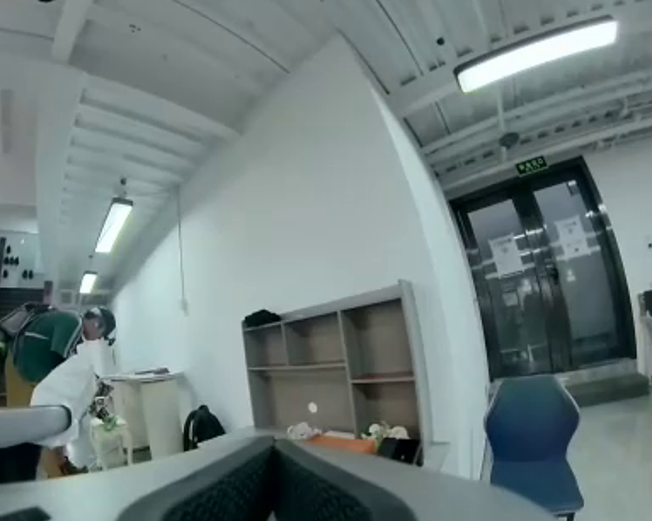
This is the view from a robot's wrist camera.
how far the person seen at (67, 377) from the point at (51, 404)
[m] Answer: 0.03 m
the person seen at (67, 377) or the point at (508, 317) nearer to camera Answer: The person seen at (67, 377)
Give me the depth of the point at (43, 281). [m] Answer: 2.64 m
